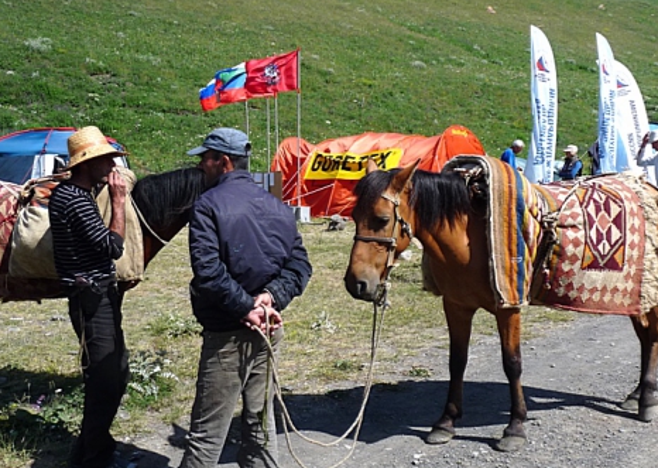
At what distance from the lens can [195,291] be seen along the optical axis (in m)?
3.98

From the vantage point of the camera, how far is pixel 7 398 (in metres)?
6.15

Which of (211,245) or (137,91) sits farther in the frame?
(137,91)

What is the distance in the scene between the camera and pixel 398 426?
5705 mm

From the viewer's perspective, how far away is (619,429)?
5.65 meters

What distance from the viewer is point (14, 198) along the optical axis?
5.59 metres

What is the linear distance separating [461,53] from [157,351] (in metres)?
39.1

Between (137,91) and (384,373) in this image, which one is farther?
(137,91)

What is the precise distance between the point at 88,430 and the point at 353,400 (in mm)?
2297

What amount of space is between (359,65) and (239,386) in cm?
3350

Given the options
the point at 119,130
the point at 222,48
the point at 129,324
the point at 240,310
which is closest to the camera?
the point at 240,310

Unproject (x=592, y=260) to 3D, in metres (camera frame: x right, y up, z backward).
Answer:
(1.90, -0.19, -5.55)

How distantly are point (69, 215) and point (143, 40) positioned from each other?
32.0 metres

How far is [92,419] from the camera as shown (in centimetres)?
477

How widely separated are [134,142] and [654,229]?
1994cm

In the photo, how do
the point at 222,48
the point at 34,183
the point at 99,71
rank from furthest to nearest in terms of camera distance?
1. the point at 222,48
2. the point at 99,71
3. the point at 34,183

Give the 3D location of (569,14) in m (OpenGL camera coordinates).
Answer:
(18.08, 16.47, -57.55)

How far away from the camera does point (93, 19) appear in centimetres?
3632

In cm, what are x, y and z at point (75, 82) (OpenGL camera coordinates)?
(-946, 564, -2781)

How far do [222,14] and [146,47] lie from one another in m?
8.87

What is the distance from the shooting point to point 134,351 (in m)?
7.41

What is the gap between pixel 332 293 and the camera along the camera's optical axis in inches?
396

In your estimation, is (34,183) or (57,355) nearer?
(34,183)
